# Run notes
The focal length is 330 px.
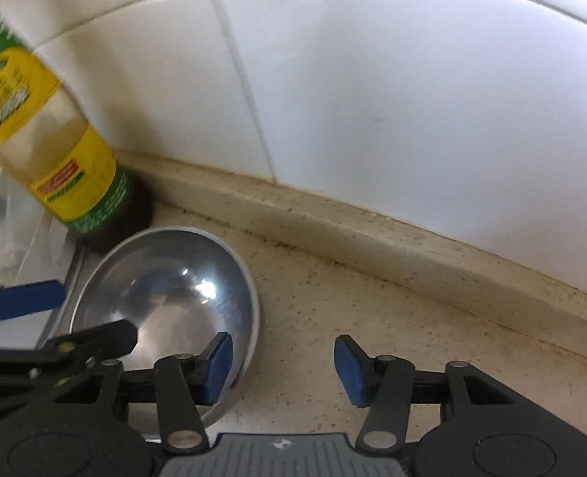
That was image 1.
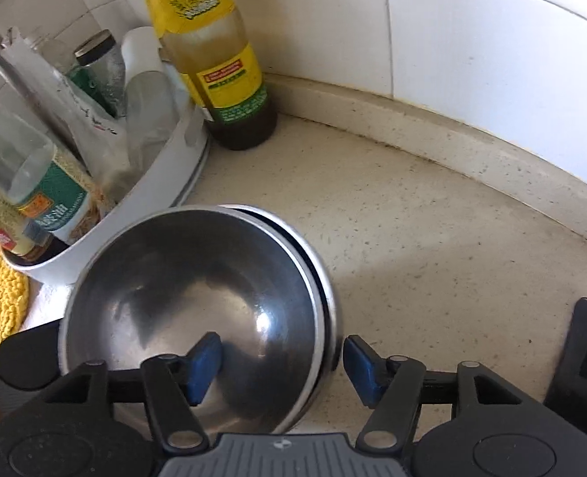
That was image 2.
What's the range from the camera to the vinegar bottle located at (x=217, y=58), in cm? 22.4 centimeters
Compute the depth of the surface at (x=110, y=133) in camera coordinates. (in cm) 25.6 centimeters
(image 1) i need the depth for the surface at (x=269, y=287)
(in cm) 20.4 centimeters
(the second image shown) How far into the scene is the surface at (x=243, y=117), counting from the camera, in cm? 27.8 centimeters
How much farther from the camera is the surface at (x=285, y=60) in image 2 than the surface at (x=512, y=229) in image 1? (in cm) 15.4 centimeters
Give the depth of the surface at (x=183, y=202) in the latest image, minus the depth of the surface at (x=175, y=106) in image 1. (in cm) 12.4 centimeters
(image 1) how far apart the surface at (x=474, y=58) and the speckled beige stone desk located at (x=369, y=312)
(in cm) 14.3 centimeters
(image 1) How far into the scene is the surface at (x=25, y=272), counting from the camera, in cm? 17.7 centimeters
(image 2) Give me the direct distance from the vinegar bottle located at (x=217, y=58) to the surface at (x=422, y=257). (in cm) 21.2 centimeters
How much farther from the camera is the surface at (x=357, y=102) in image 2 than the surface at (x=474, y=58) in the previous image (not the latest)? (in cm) 17.9 centimeters
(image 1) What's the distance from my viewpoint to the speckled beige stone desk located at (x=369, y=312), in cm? 18.5 centimeters
